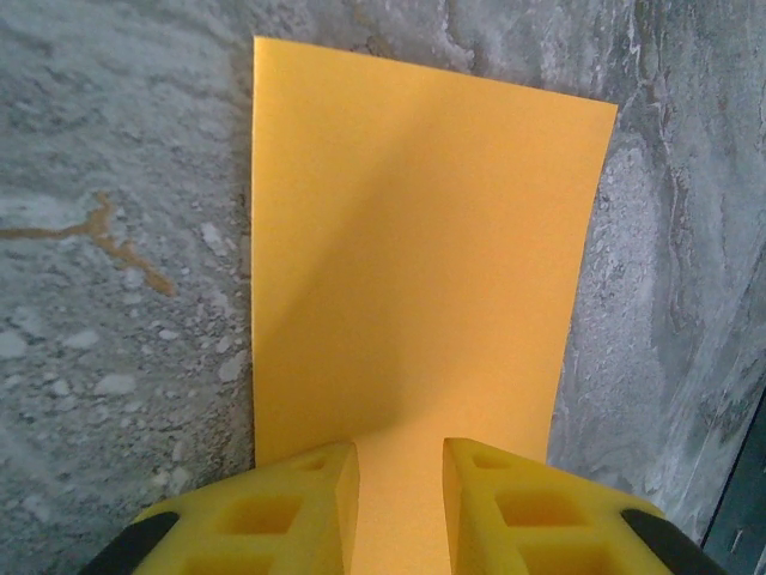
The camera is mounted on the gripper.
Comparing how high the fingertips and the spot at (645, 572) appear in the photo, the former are higher.
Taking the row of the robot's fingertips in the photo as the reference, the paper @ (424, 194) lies above it.
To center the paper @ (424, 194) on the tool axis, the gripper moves 0.5 centimeters right and 5.1 centimeters up.
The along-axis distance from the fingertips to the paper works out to 1.4 centimeters.
